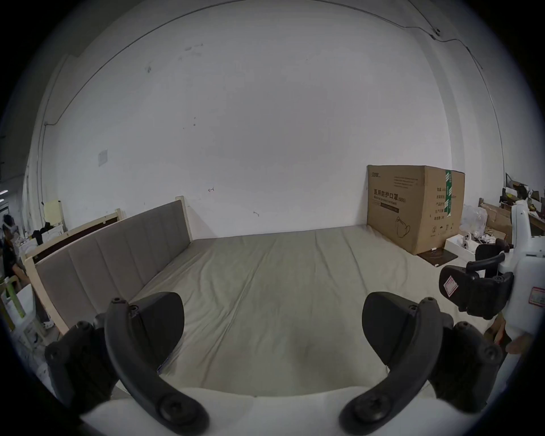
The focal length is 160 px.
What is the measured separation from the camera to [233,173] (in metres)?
1.152

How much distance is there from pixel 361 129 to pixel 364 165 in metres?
0.296

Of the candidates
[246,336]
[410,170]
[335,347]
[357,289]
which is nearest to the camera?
[335,347]

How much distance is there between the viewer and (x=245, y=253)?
3.172 feet

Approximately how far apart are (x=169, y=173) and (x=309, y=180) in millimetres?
1139

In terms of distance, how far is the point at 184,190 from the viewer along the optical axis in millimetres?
1182

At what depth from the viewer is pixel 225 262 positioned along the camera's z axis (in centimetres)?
85.9

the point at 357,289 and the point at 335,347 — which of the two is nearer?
the point at 335,347

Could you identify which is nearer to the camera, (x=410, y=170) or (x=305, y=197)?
(x=410, y=170)

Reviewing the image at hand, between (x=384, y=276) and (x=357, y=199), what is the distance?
30.41 inches

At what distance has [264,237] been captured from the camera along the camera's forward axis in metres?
1.194

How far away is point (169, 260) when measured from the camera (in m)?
0.905

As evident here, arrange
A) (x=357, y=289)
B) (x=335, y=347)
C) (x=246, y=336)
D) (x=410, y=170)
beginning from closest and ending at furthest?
(x=335, y=347) < (x=246, y=336) < (x=357, y=289) < (x=410, y=170)

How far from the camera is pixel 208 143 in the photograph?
1.087 meters

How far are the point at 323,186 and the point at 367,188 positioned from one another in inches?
15.53

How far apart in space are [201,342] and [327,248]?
0.800m

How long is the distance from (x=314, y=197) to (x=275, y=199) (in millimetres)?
302

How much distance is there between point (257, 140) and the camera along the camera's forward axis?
108.8 cm

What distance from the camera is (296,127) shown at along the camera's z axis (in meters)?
1.060

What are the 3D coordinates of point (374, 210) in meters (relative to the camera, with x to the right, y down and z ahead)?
(0.804, -0.068, 1.112)

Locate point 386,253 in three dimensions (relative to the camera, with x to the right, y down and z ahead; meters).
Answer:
(0.637, 0.192, 0.749)

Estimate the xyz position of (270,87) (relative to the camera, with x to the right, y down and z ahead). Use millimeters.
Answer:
(-18, -1004, 968)

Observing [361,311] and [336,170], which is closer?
[361,311]
